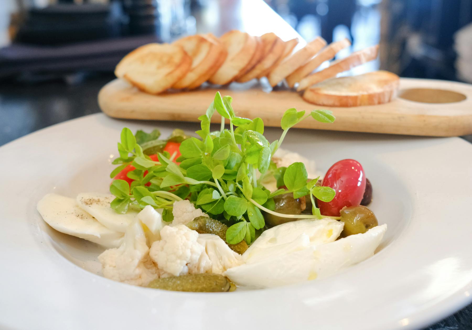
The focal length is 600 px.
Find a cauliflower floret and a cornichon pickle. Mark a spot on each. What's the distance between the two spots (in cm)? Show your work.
Cauliflower floret: at (129, 259), depth ≈ 28.0 cm
Cornichon pickle: at (193, 282), depth ≈ 27.1 cm
Offset across the image ≈ 3.1 cm
Depth offset = 28.0 - 27.1 = 0.9 cm
Total distance = √(offset across the image² + depth offset²) = √(3.1² + 0.9²) = 3.2 cm
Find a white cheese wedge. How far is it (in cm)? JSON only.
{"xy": [308, 261], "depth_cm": 27.4}
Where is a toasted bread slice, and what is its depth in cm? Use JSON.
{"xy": [355, 90], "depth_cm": 41.3}
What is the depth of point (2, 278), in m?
0.258
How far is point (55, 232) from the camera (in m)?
0.321
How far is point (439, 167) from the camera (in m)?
0.344
